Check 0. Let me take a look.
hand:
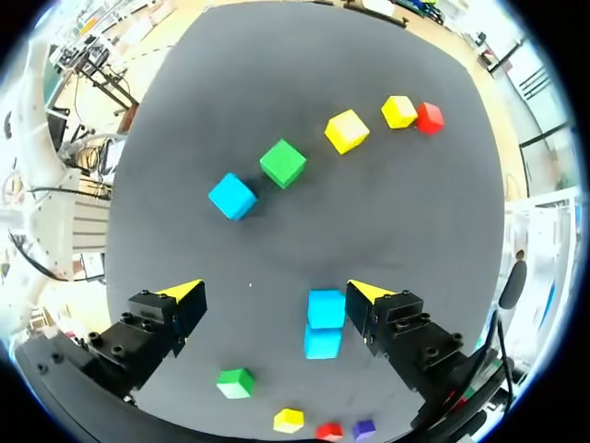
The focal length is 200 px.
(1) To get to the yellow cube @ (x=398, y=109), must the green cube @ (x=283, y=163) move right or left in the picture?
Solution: Right
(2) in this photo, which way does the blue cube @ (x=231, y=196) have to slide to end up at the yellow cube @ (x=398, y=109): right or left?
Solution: Right
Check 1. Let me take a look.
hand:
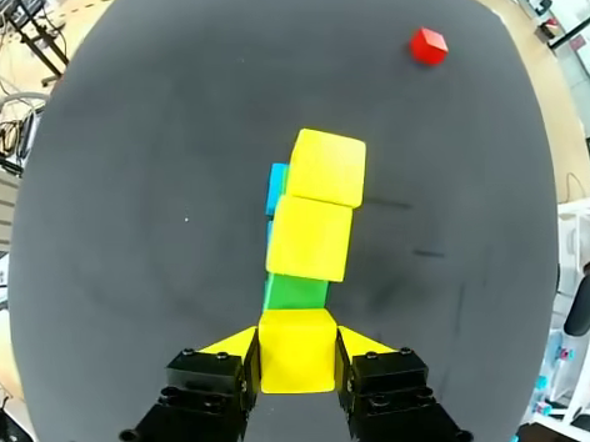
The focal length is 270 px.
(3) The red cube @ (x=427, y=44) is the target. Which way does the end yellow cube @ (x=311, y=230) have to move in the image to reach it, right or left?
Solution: Right
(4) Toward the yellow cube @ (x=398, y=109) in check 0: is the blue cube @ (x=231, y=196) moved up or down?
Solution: Up
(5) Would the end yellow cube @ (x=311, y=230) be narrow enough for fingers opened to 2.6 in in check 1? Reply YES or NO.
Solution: YES
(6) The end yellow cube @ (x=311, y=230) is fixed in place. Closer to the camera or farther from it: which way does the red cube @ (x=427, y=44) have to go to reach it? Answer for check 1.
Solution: Closer
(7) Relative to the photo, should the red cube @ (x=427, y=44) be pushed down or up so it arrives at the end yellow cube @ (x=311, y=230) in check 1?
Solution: Down
